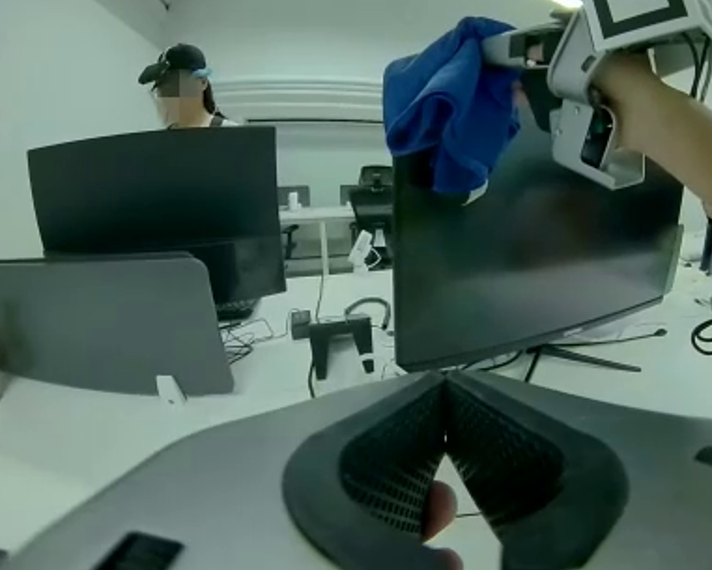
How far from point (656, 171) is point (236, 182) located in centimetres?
80.5

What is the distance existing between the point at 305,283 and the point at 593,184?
2.915 ft

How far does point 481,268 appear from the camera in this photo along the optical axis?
1.051ft

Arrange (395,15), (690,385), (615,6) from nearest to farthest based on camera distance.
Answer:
(615,6) → (690,385) → (395,15)

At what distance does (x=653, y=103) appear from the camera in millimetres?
90

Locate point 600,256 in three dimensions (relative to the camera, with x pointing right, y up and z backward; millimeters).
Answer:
(378, 31, -332)

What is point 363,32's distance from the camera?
2.361 metres

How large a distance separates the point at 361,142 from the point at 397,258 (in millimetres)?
3341

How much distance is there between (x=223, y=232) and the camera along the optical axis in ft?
1.945

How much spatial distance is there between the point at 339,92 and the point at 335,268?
1900 mm

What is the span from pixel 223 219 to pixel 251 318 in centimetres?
30.7

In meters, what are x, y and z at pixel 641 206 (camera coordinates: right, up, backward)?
(0.474, 0.118, -0.304)

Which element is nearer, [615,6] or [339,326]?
[615,6]

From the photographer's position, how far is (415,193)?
0.281 metres

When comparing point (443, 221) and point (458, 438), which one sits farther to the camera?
point (443, 221)

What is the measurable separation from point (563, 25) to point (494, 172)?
0.592 feet

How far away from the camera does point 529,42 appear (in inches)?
5.36

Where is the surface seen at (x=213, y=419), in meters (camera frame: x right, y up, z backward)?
(-0.241, -0.223, -0.463)

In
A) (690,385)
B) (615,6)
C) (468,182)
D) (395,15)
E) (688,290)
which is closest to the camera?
(615,6)

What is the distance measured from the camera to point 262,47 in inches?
94.40

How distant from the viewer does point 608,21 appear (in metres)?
0.072

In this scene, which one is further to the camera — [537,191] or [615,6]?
[537,191]

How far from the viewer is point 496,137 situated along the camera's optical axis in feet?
0.726
